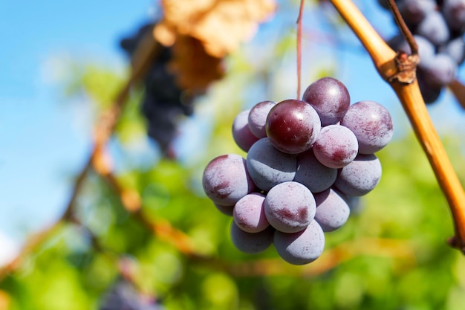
true width of the grape cluster at <298, 169>	61 mm
the purple grape at <293, 126> - width	16 mm
the purple grape at <293, 126> camera depth	210 mm
